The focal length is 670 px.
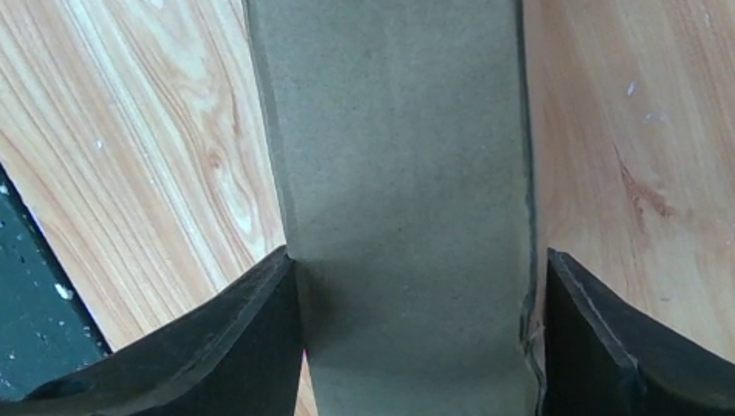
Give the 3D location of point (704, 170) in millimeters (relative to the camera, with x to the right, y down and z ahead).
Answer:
(108, -12, 203)

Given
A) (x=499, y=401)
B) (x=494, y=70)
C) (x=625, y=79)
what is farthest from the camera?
(x=625, y=79)

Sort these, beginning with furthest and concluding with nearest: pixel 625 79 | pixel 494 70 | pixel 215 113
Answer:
pixel 215 113 > pixel 625 79 > pixel 494 70

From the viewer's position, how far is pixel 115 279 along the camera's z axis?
252 mm

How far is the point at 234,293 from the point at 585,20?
0.139 meters

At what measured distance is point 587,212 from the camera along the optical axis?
0.702 feet

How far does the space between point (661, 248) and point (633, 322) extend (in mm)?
131

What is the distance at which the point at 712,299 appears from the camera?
216mm

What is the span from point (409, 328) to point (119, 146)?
0.147 meters

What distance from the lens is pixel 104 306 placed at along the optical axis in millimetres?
257

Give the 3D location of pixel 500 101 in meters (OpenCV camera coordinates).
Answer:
(0.023, -0.018, 0.112)

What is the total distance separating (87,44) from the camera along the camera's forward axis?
225 millimetres

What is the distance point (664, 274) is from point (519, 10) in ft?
0.469

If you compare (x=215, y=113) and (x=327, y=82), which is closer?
(x=327, y=82)

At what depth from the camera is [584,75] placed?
0.200 metres

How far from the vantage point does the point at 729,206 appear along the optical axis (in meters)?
0.205

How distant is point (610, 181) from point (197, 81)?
0.457 ft

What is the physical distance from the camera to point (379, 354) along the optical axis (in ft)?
0.440

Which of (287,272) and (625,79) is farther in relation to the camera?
(625,79)

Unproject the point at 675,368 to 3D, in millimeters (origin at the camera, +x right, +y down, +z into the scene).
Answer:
(37, 19, 77)

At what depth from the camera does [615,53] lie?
0.197 metres

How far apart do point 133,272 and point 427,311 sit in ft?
0.509

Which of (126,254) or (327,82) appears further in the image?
(126,254)
